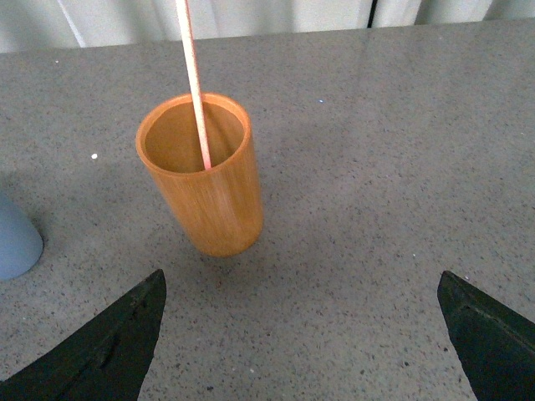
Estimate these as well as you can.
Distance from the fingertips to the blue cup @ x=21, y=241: 0.30 m.
